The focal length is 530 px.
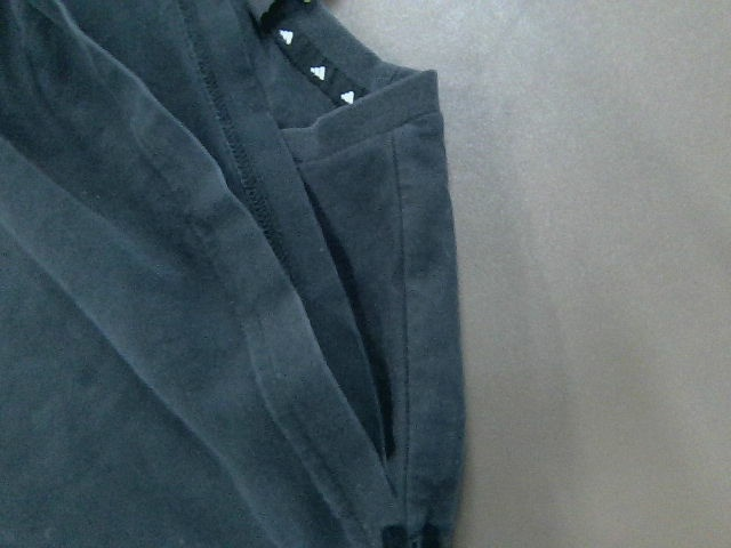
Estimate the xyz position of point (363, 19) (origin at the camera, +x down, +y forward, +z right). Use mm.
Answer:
(-100, 209, -1)

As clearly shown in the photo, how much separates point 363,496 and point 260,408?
43 mm

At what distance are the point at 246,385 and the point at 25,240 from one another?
0.322 feet

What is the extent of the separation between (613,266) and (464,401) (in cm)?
6.6

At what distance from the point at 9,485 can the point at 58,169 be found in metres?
0.12

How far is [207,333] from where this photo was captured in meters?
0.18

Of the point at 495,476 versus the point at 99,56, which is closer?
the point at 495,476

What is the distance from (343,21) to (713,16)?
0.13m

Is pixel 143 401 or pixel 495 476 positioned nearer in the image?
pixel 495 476

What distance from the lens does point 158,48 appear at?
0.21 metres

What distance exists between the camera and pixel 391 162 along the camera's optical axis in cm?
18.5

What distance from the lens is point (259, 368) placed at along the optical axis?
0.17m

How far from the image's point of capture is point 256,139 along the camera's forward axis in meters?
0.20

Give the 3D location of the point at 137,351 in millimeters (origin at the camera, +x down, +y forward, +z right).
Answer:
(26, 176, -77)

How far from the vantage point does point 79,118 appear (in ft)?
0.73

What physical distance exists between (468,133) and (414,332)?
0.247 feet

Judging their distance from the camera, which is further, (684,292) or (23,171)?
(23,171)

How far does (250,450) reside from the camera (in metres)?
0.17

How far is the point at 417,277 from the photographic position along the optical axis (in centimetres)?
17.8

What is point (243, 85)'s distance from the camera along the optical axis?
20.9 cm

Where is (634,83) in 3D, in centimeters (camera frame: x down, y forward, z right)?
(-6.5, 18.2, 9.2)
